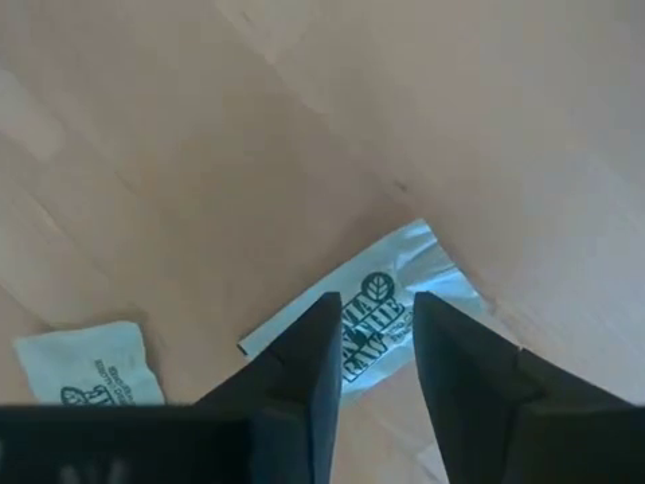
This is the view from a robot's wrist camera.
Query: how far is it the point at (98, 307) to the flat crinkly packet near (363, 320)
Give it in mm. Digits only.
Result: 74
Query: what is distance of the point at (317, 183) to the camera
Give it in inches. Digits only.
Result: 4
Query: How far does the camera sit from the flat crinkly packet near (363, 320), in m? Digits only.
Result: 0.12
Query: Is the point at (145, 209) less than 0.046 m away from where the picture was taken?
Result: No.
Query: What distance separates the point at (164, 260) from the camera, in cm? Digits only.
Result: 12
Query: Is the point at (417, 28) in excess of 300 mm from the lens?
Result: No.
